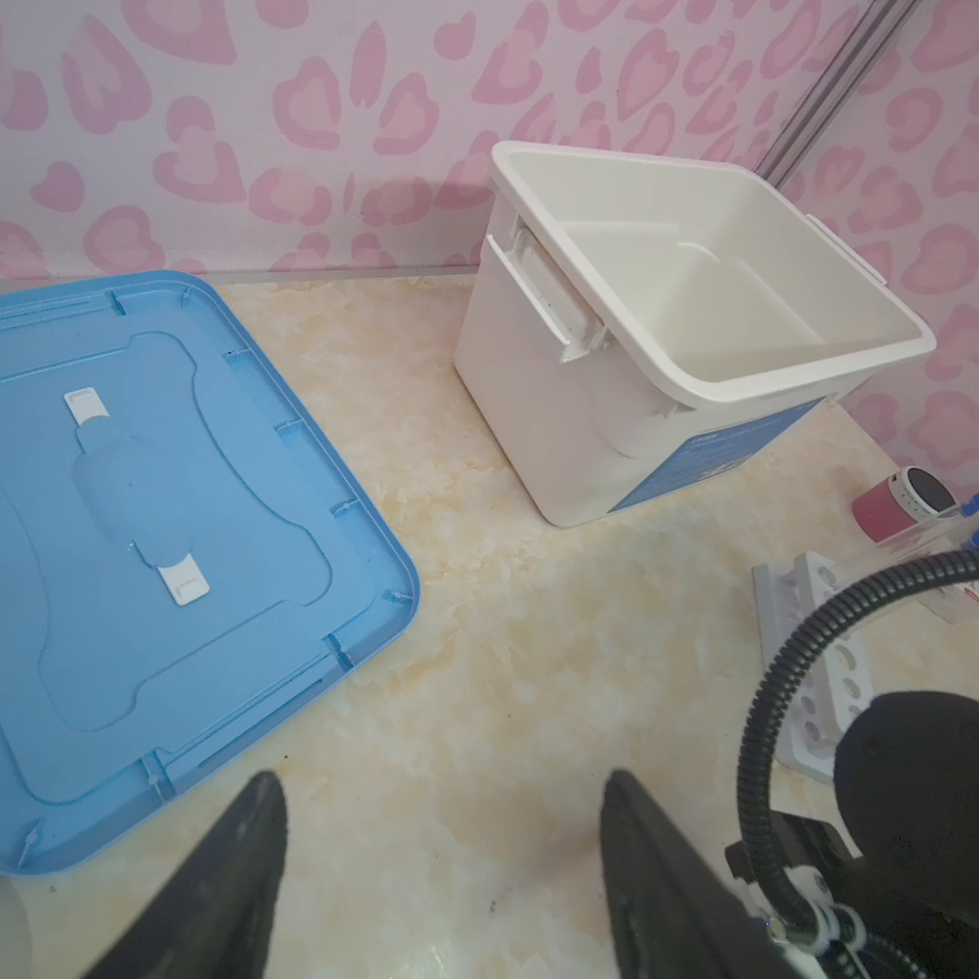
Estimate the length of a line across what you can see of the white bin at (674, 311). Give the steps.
True size ~ 34.4 cm
Edges: (470, 391), (789, 203)
Size in pixels = sqrt((789 - 470)**2 + (391 - 203)**2) = 370 px
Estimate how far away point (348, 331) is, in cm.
49.0
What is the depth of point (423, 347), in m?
0.509
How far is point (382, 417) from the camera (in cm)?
44.6
